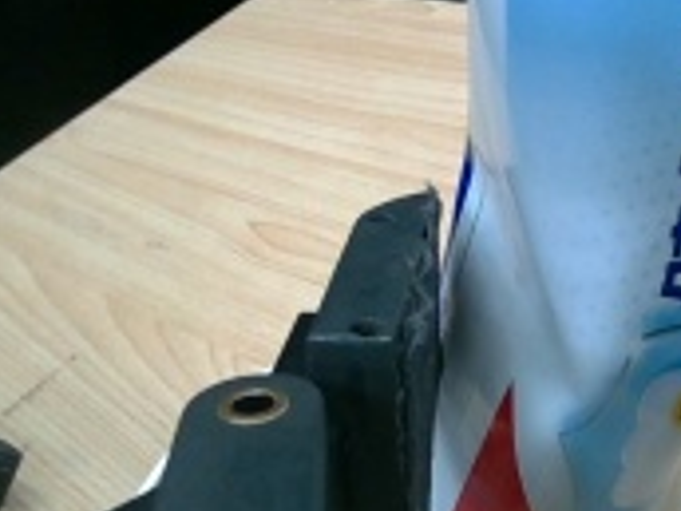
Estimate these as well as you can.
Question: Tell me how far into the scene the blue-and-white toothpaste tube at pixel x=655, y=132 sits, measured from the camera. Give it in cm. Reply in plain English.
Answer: The camera is separated from the blue-and-white toothpaste tube at pixel x=655, y=132 by 6.3 cm.

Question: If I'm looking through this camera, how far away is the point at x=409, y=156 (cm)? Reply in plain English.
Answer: The point at x=409, y=156 has a depth from the camera of 35.6 cm.

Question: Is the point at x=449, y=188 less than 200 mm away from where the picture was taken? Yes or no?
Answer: No.

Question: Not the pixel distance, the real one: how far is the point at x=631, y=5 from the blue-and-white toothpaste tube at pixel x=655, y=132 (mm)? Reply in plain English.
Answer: The distance from the point at x=631, y=5 to the blue-and-white toothpaste tube at pixel x=655, y=132 is 10 mm.

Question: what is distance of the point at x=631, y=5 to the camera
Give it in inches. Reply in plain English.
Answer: The depth of the point at x=631, y=5 is 2.4 in.

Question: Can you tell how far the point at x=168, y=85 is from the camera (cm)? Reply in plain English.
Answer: The distance from the camera to the point at x=168, y=85 is 47.1 cm.

